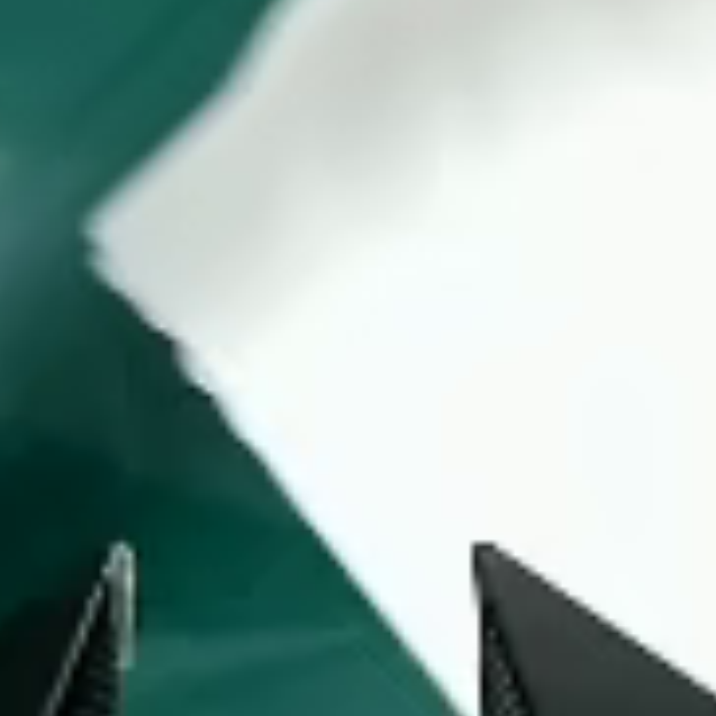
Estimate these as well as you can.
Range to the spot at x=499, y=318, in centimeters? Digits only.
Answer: 36.6
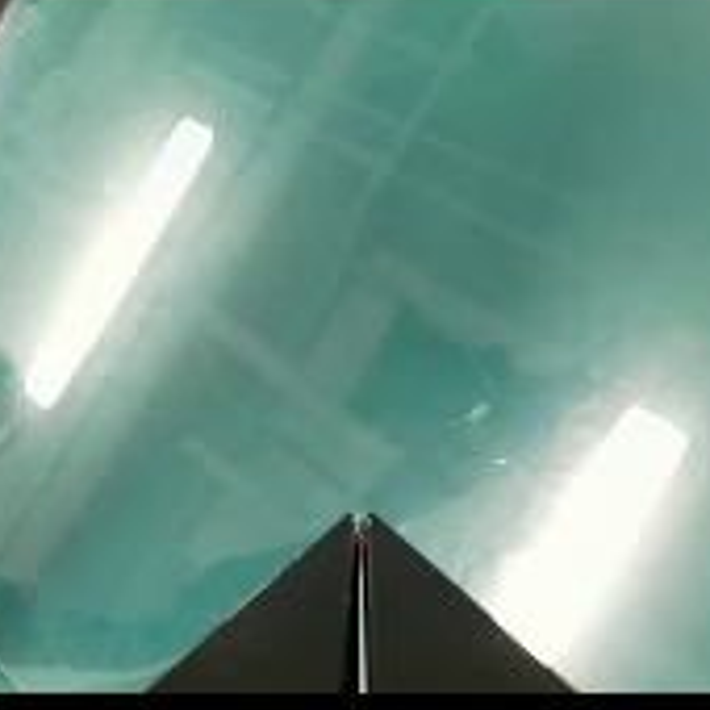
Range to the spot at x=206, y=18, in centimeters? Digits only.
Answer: 68.7
